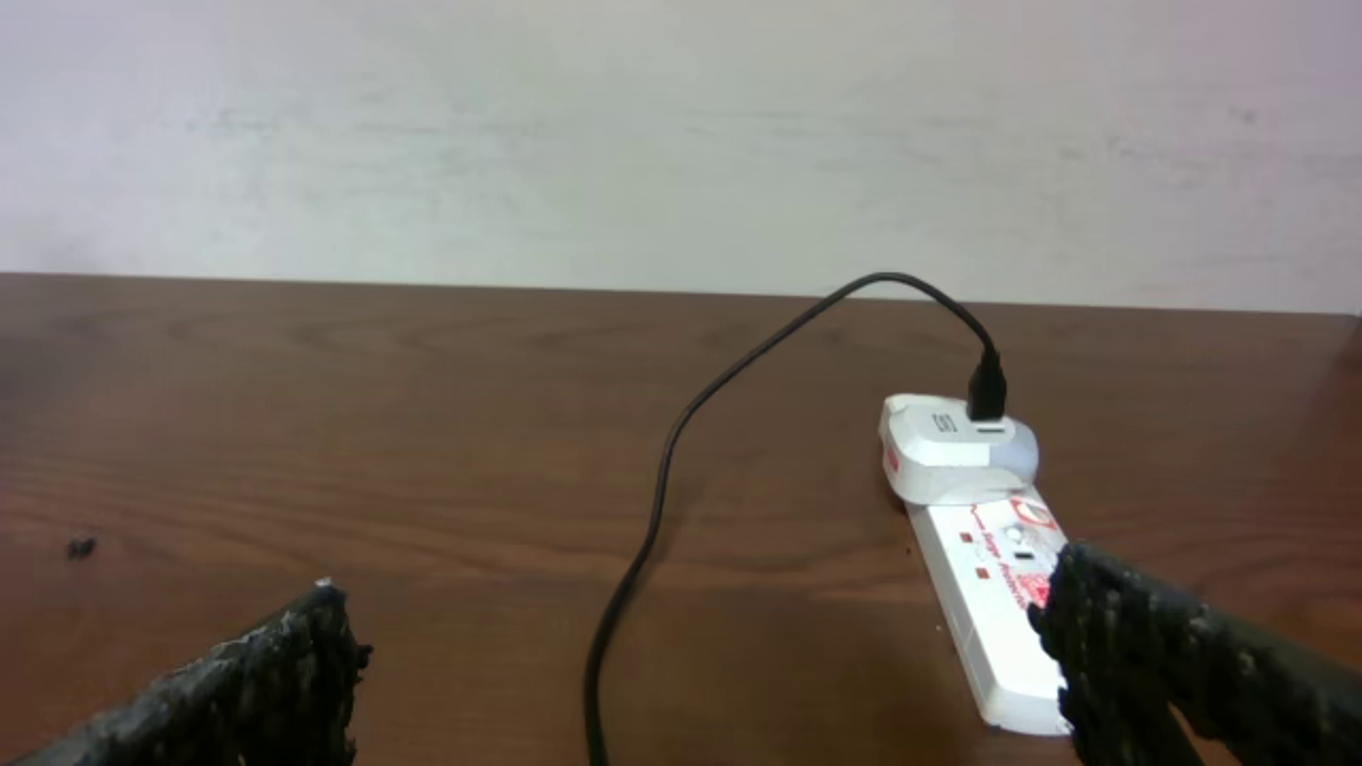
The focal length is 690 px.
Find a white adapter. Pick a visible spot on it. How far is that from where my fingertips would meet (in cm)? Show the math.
Where the fingertips would meet: pixel (673, 633), depth ~ 9.5 cm
White adapter: pixel (962, 464), depth ~ 32.1 cm
Ahead = object depth - fingertip depth = 32.1 - 9.5 = 22.6 cm
Right of the fingertips ~ 13.5 cm
Down from the fingertips ~ 0.5 cm
Straight-line distance = sqrt(ahead**2 + right**2 + down**2) = sqrt(22.6**2 + 13.5**2 + 0.5**2) = 26.3 cm
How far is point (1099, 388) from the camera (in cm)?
47.6
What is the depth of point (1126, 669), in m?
0.08
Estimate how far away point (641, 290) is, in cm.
62.3
